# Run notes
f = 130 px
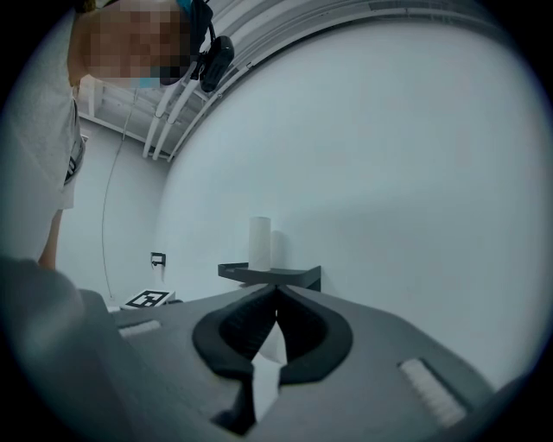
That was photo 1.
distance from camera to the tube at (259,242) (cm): 24.2
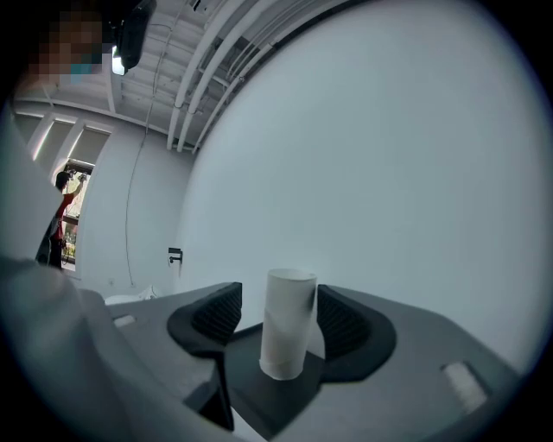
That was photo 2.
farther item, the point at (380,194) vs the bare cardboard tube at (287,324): point at (380,194)
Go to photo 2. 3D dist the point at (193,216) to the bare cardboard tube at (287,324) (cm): 88.2
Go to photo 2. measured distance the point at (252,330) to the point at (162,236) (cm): 214.2
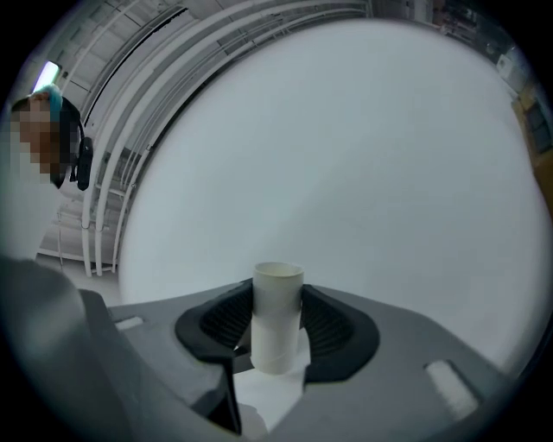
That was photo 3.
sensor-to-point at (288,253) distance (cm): 19.8
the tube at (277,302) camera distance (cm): 8.9
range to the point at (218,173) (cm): 31.4
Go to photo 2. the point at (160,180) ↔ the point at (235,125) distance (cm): 188.0
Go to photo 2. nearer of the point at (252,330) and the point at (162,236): point at (252,330)
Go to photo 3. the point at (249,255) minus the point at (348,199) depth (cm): 5.0
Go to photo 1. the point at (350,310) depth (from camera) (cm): 6.1
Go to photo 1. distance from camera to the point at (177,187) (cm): 95.4
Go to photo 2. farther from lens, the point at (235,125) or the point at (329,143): point at (235,125)
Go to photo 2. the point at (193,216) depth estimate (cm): 76.3
